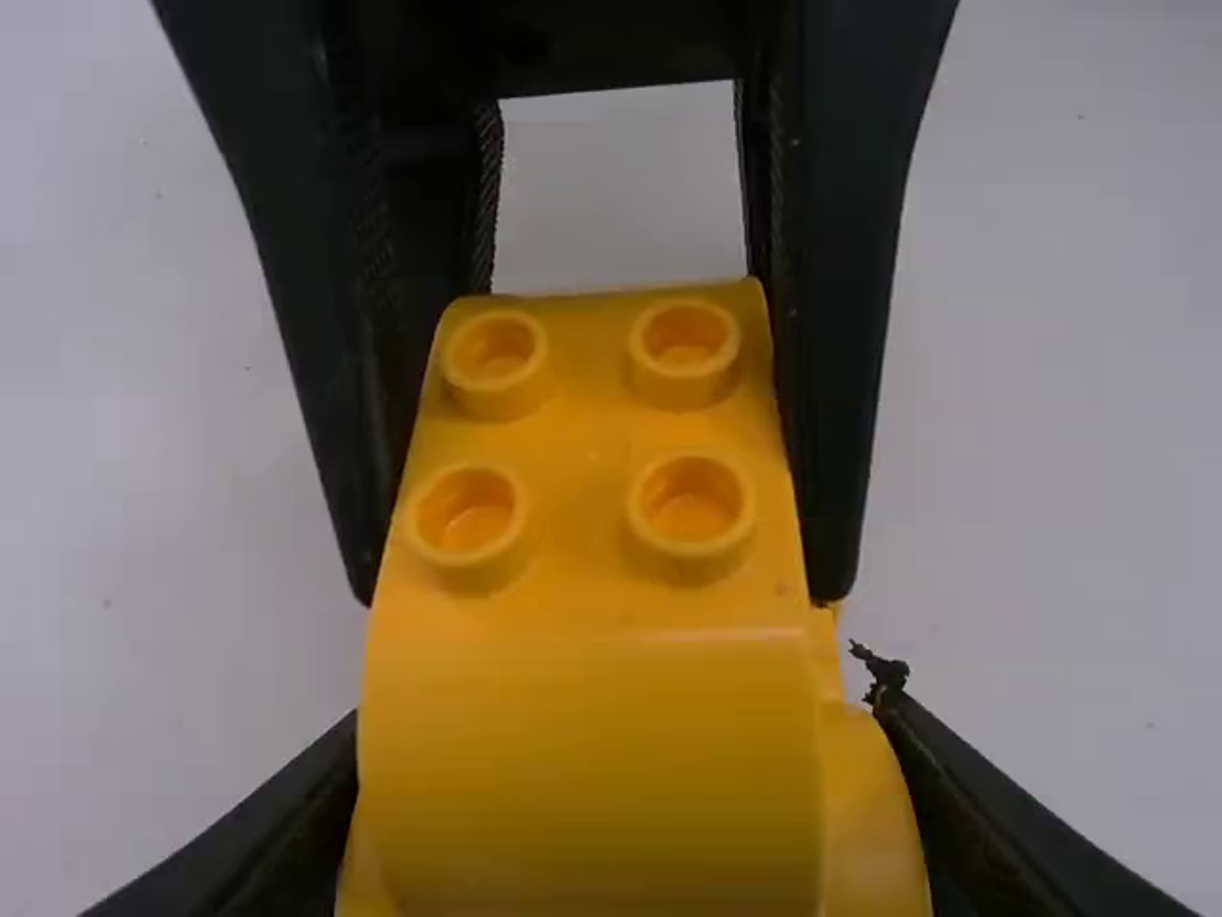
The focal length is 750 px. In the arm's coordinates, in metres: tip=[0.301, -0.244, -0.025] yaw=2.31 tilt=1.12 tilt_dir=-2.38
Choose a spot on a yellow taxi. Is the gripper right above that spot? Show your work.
Yellow taxi: at (583, 747)
Where the gripper would land: (631, 736)
Offset right in the picture ≈ -0.001 m
Offset up in the picture ≈ -0.014 m
Picture right, in the arm's axes = (cos(yaw), sin(yaw)) = (cos(2.31), sin(2.31)) = (-0.674, 0.739)
Picture up, in the arm's axes = (-sin(yaw), cos(yaw)) = (-0.739, -0.674)
Move = offset right × picture right + offset up × picture up = -0.001 × (-0.674, 0.739) + (-0.014) × (-0.739, -0.674) = (0.011, 0.009) m
New position = tip + move = (0.301, -0.244) + (0.011, 0.009) = (0.312, -0.235) m
Distance to move = √(0.011² + 0.009²) = 0.014 m
Lined up (within 0.02 m)? 0.014 < 0.02, so yes
